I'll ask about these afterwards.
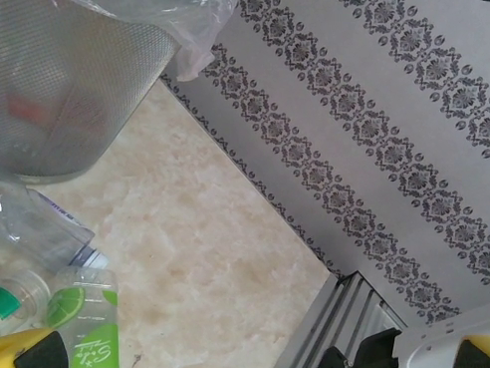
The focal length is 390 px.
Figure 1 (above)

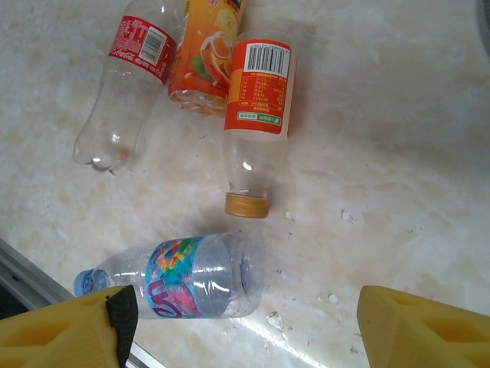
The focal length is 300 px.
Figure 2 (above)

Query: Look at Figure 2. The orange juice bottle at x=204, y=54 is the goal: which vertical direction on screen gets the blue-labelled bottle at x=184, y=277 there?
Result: up
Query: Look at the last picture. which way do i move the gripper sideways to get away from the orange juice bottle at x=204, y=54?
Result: right
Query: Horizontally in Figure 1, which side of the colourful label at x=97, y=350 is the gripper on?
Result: right
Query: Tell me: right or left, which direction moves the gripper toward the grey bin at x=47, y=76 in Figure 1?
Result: left
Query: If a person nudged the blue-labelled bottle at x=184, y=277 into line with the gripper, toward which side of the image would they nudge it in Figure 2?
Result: right
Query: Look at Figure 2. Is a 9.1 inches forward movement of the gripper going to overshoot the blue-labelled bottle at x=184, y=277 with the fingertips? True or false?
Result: true
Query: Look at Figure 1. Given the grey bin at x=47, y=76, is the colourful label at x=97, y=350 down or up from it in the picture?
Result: down
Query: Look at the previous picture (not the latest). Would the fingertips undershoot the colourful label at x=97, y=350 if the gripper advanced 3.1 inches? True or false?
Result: true
